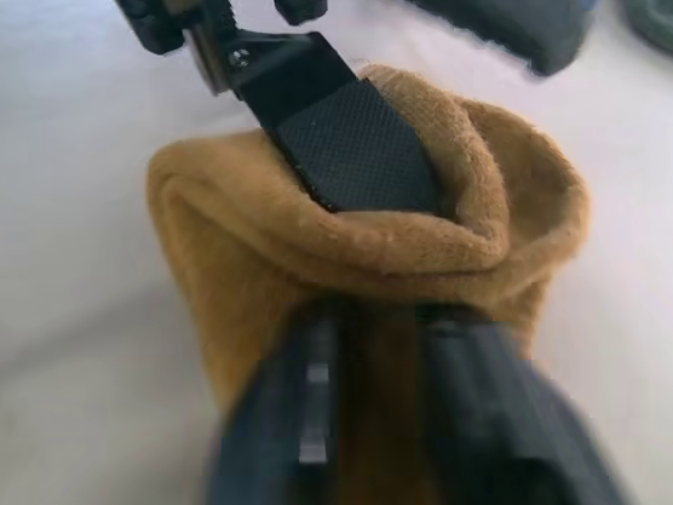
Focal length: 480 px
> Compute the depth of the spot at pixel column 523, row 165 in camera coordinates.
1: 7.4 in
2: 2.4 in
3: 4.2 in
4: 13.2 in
3: 4.2 in
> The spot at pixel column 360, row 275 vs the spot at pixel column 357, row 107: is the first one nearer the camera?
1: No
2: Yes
2: Yes
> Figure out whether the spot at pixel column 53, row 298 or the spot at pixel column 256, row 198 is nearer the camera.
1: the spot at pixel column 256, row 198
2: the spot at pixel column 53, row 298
1: the spot at pixel column 256, row 198
